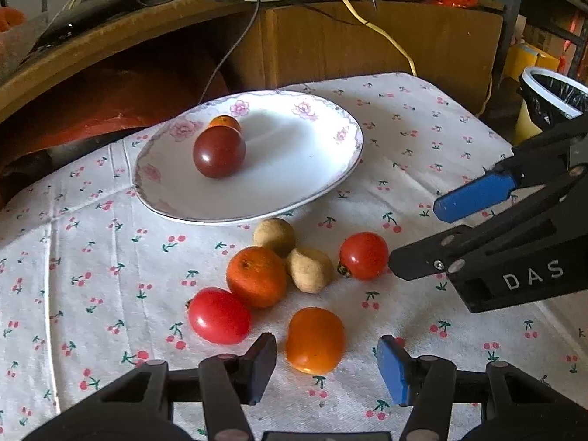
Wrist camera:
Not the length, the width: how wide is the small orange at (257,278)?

approximately 3.5 centimeters

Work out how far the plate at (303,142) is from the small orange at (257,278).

approximately 15.4 centimeters

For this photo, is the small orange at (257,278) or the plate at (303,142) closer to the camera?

the small orange

